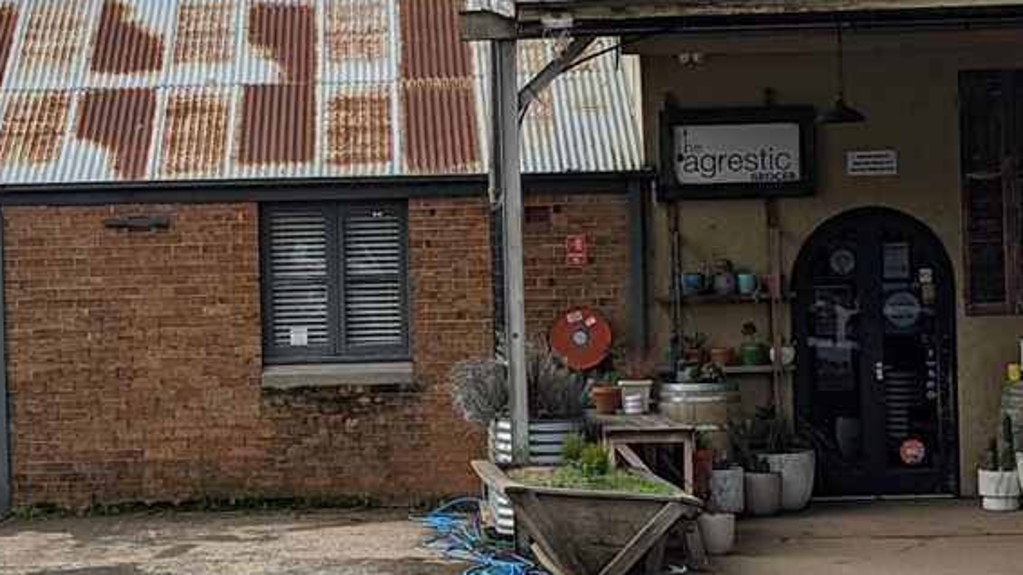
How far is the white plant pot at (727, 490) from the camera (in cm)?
1458.6
